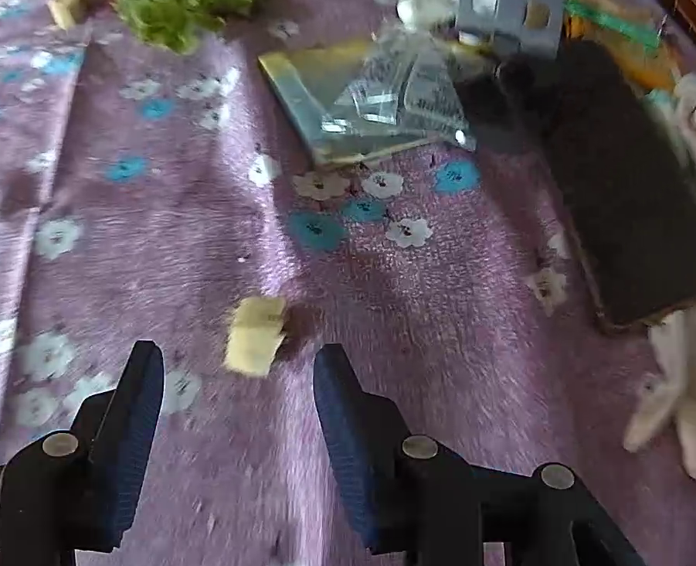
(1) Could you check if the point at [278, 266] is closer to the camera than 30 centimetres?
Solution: Yes.
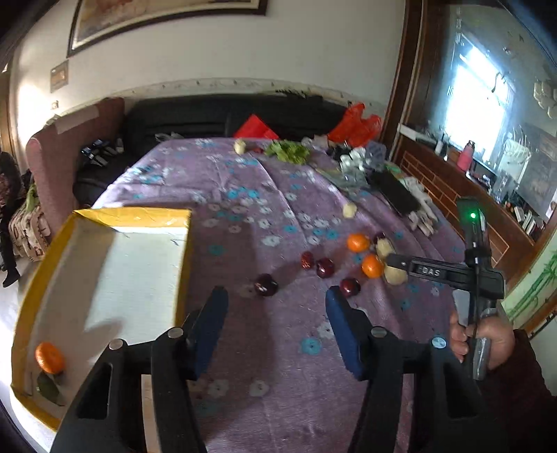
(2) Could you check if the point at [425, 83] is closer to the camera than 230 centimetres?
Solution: Yes.
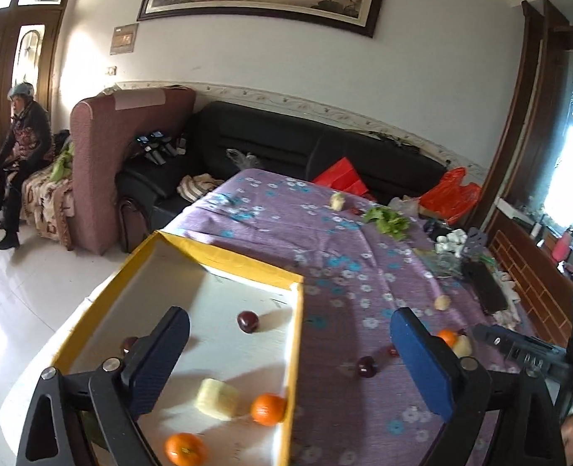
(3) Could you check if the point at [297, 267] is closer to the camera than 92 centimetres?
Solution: Yes.
